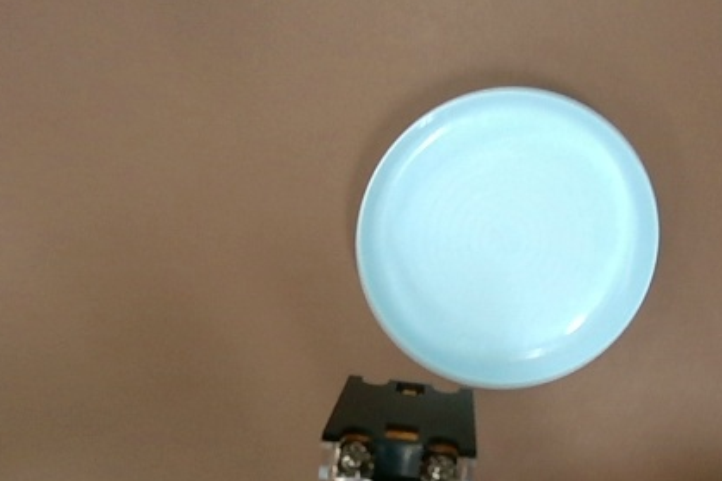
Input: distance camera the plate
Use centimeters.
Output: 42.4 cm
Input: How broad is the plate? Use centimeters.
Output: 18.5 cm
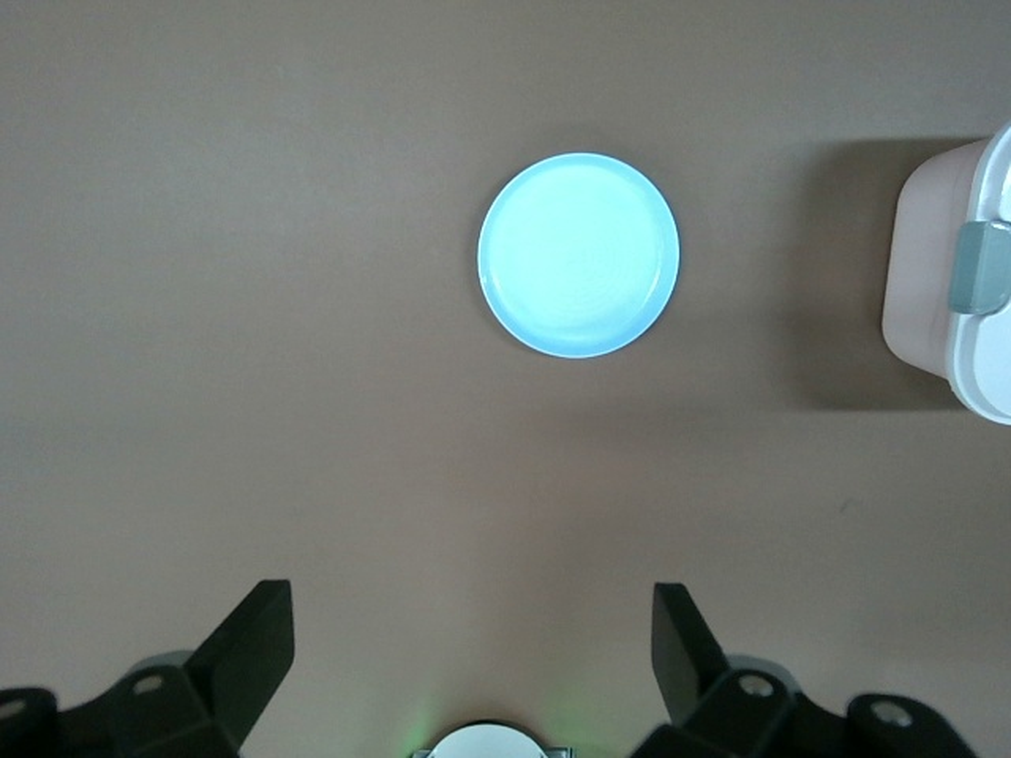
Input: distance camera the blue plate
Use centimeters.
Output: 57.7 cm
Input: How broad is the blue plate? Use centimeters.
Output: 18.6 cm
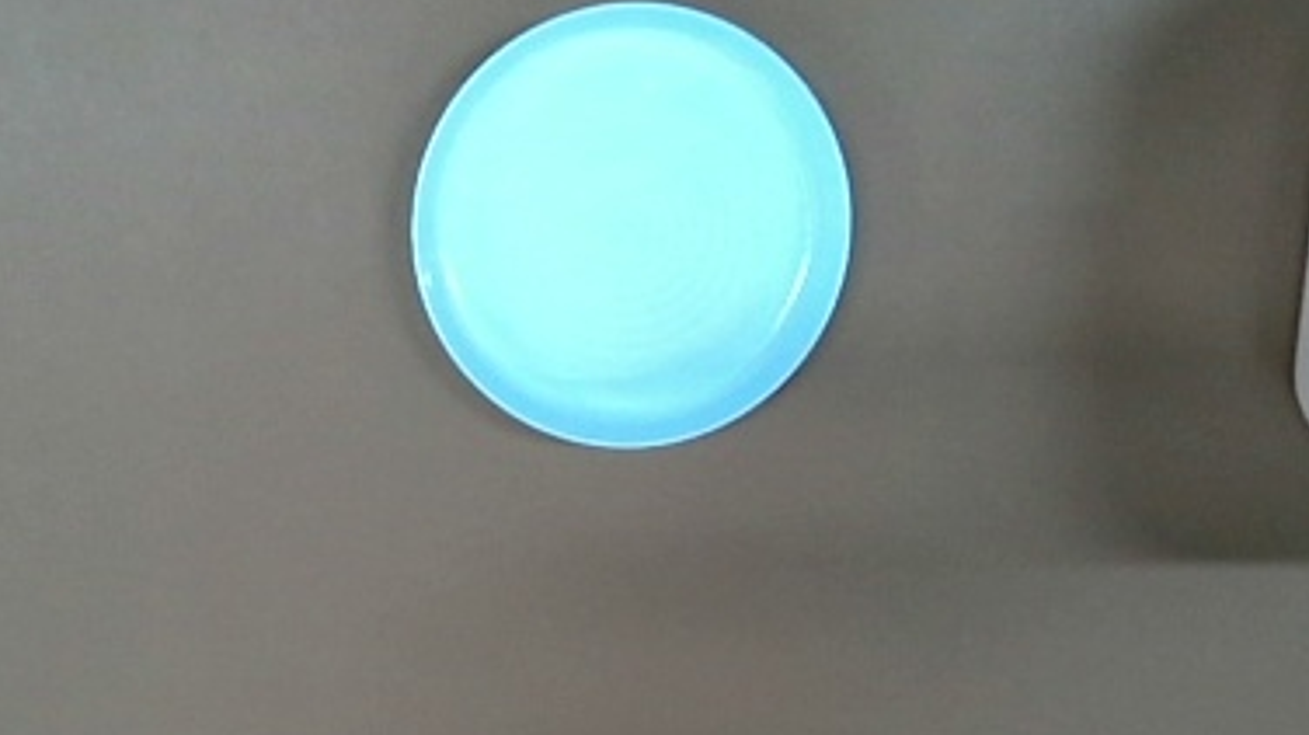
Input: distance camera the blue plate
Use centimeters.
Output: 58.4 cm
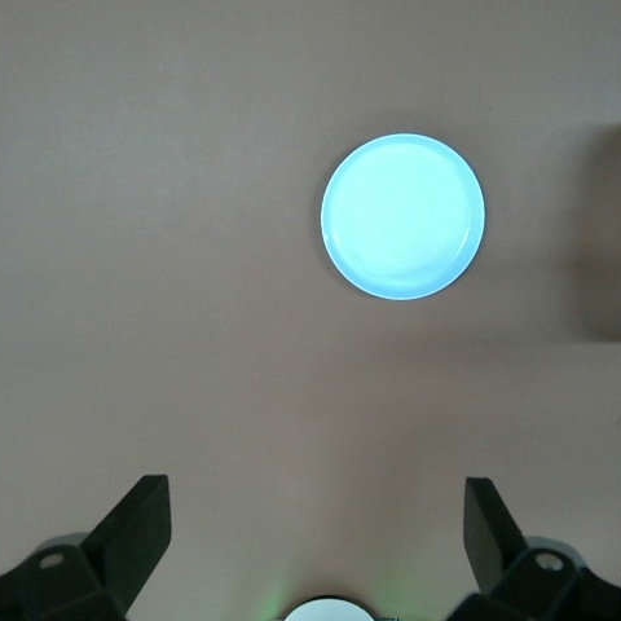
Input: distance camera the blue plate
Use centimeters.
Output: 58.2 cm
